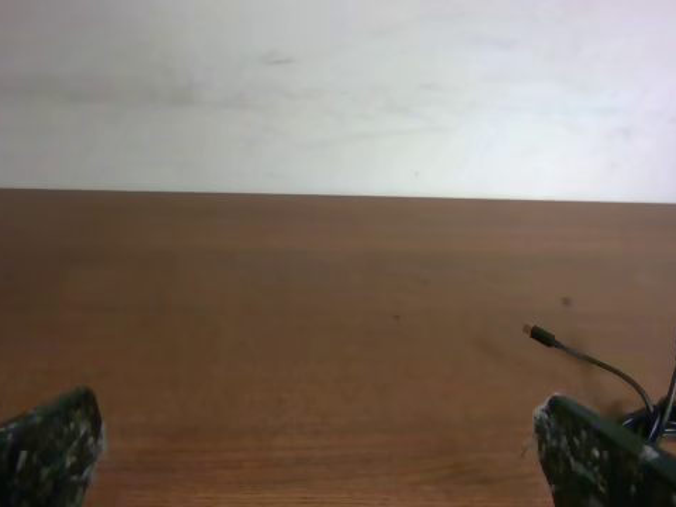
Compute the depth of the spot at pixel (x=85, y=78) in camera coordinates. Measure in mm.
544 mm
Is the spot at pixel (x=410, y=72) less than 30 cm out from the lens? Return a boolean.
False
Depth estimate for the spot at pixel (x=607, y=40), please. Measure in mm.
544 mm
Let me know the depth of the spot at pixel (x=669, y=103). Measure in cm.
58.4 cm
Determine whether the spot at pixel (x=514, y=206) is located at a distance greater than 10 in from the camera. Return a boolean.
True
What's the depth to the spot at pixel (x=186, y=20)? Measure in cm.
51.6 cm
